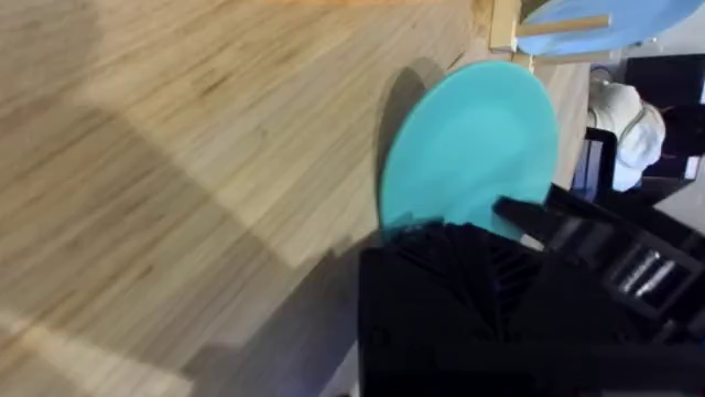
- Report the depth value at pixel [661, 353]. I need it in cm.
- Roughly 10.6 cm.
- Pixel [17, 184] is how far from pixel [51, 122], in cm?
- Roughly 1.3 cm.
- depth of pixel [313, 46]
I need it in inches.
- Roughly 5.3 in.
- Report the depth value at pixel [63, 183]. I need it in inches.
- Roughly 3.1 in.
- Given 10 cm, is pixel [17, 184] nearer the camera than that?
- Yes.
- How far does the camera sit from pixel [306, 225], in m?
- Roughly 0.143 m.
